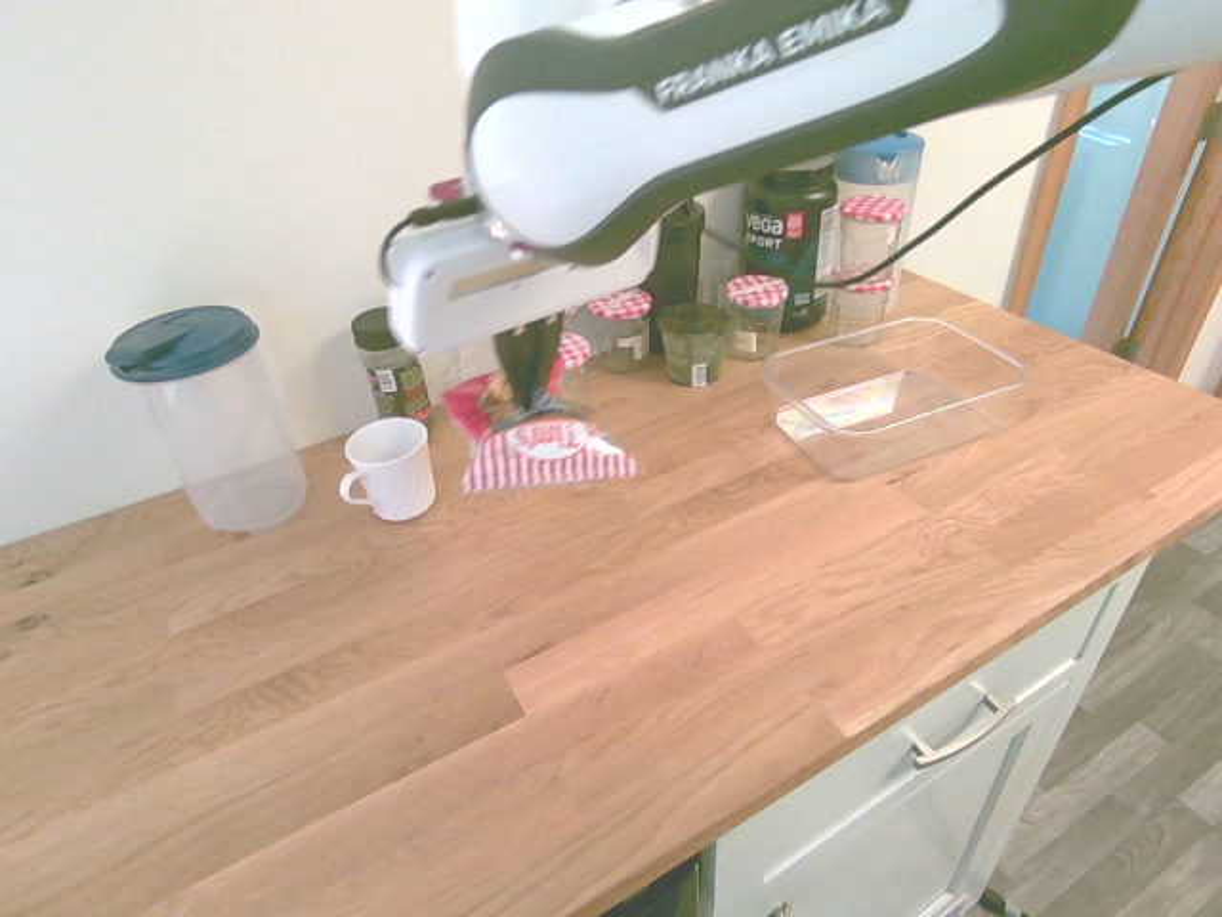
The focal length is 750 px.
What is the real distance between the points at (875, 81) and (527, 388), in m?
0.382
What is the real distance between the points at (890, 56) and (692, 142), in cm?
7.5
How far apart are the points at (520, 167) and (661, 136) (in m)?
0.063
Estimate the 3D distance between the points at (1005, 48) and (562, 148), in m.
0.160
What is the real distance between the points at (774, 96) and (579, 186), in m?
0.086
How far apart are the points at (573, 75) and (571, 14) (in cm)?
11.1
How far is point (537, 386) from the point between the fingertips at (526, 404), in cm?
2.9
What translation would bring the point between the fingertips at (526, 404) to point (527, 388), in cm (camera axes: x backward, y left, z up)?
2.9, -0.5, 1.0
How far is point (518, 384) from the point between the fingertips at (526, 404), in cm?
4.0
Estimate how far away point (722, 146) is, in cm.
28.7
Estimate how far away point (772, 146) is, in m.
0.279
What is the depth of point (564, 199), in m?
0.319
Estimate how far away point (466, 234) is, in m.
0.476
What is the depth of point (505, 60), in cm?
31.8
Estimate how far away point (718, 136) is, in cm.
28.6
